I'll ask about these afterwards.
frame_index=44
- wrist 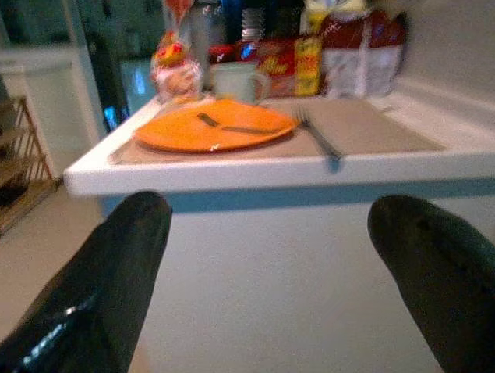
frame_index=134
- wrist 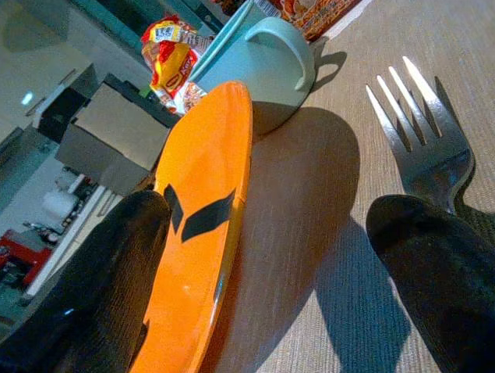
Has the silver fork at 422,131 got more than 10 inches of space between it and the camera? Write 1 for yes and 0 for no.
0
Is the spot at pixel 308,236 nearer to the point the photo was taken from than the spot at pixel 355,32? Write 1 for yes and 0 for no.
1
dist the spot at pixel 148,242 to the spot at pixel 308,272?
About 3 inches.
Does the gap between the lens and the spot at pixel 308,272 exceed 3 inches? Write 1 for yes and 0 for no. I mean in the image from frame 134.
1
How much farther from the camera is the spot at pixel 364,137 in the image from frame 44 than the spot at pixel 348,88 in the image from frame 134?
9 inches.
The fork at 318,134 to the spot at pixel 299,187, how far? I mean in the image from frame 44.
About 4 inches.
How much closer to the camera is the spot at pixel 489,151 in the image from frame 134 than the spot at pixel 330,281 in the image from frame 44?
15 inches.
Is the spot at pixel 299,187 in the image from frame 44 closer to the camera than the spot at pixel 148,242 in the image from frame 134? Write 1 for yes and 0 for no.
0
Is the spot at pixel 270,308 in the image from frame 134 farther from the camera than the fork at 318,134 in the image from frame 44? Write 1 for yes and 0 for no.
0
